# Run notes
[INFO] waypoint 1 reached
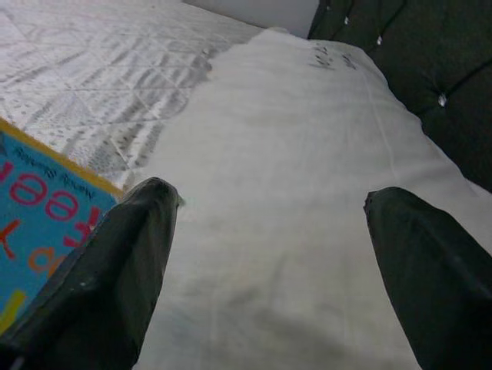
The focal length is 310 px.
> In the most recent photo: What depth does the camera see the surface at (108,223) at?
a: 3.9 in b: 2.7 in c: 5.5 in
b: 2.7 in
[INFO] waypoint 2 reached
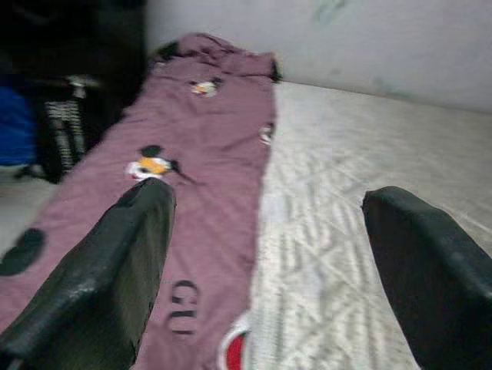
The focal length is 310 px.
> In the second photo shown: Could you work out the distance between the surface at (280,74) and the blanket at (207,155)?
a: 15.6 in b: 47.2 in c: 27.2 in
c: 27.2 in
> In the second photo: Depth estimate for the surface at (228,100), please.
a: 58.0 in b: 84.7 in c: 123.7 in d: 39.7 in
d: 39.7 in
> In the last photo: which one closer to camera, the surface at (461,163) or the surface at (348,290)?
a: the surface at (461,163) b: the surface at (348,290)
b: the surface at (348,290)
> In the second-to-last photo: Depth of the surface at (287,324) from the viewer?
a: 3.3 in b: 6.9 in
b: 6.9 in
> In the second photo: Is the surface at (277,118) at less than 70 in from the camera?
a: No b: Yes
b: Yes
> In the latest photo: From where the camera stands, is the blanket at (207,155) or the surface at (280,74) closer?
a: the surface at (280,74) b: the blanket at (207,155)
b: the blanket at (207,155)
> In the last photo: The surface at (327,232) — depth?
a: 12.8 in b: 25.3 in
b: 25.3 in
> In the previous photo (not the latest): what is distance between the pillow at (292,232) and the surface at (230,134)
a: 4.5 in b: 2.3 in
a: 4.5 in
